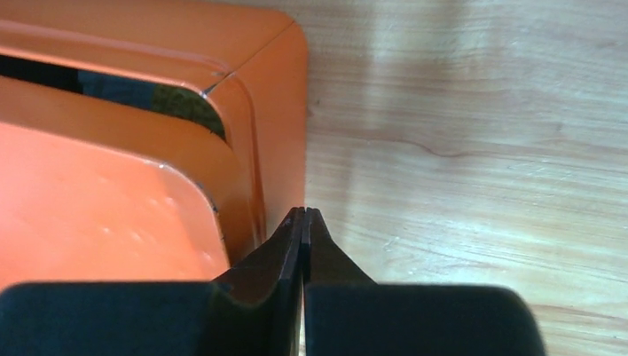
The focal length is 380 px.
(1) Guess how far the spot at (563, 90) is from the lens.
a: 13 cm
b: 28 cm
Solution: a
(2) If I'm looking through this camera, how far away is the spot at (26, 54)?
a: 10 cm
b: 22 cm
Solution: a
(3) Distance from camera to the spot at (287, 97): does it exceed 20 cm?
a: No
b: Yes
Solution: a
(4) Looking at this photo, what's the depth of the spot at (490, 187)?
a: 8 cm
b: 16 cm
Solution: b
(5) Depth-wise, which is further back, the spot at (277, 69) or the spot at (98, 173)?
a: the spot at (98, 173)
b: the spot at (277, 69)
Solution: b
